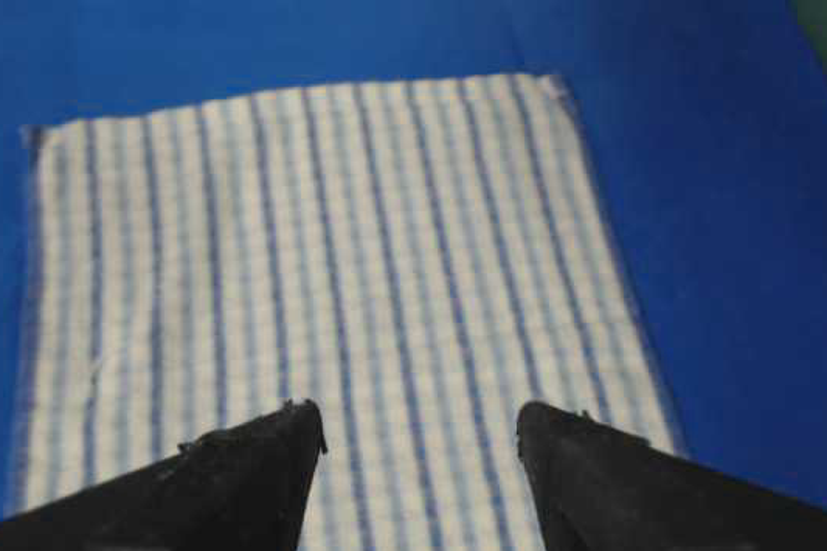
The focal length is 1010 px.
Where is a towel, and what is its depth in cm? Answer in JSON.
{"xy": [385, 252], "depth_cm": 41.9}
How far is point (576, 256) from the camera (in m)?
0.42
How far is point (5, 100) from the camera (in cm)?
45.2
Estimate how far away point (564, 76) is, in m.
0.47
